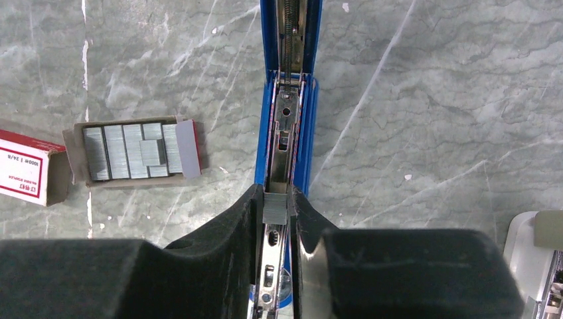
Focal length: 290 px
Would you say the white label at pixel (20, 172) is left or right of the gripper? left
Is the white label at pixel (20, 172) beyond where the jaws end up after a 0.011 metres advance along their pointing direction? yes
